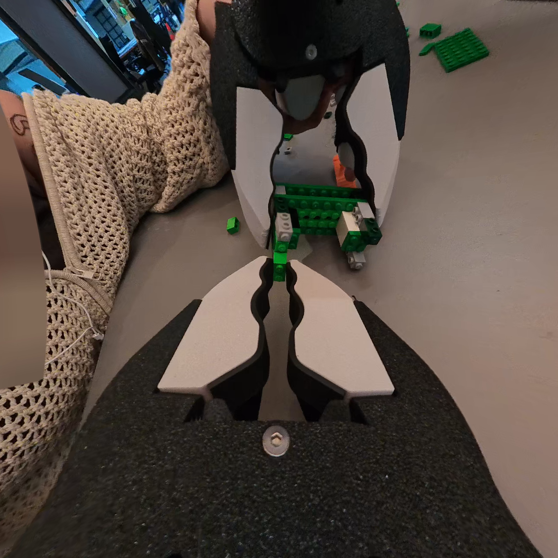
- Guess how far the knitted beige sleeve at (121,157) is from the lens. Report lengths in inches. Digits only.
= 11.4
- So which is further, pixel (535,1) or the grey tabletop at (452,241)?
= pixel (535,1)
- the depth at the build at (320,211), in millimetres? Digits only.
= 160
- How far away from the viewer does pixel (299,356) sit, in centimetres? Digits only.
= 7.2
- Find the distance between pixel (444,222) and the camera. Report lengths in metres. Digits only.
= 0.159
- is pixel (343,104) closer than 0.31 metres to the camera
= yes
